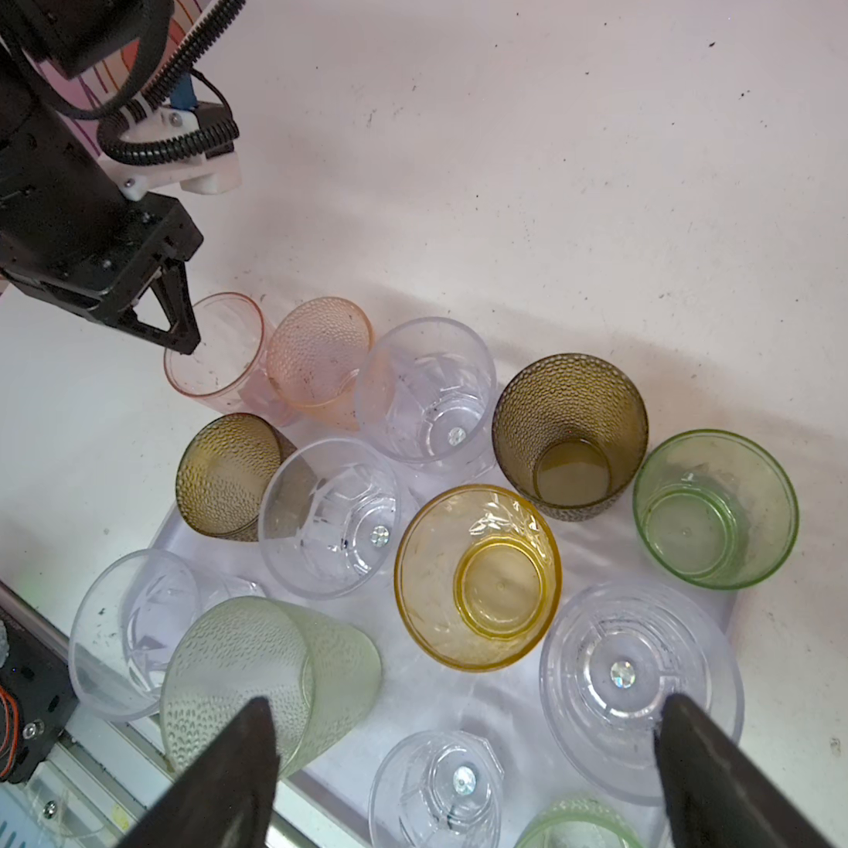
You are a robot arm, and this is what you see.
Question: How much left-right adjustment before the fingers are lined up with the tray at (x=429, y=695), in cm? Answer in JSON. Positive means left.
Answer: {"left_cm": 1.5}

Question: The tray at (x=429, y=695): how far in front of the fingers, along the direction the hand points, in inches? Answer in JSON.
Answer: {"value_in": 6.3}

